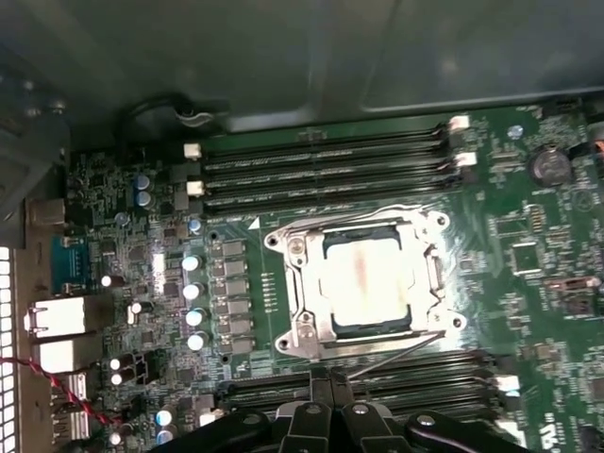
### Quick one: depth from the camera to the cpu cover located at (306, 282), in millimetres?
198 mm

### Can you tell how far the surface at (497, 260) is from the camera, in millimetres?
206 mm

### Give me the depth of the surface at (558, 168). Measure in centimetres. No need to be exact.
21 cm

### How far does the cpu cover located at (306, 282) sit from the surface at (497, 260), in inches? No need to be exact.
4 in

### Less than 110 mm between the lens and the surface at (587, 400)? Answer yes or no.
No

